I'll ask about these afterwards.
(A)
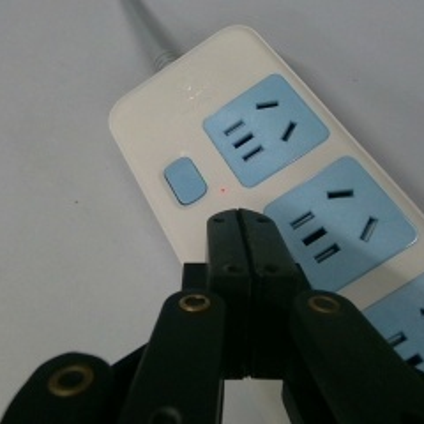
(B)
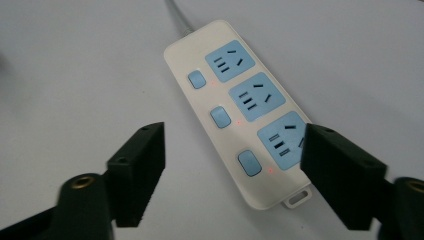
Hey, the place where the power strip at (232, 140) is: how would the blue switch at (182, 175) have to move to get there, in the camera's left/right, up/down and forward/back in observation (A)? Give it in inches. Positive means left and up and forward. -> [-0.7, 0.5, -0.1]
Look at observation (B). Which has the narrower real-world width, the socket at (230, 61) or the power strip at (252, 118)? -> socket
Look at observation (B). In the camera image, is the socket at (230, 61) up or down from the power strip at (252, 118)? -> up
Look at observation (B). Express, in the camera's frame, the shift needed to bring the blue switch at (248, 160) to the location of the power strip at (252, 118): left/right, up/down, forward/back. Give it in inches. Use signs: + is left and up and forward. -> [-0.2, 1.2, 0.4]
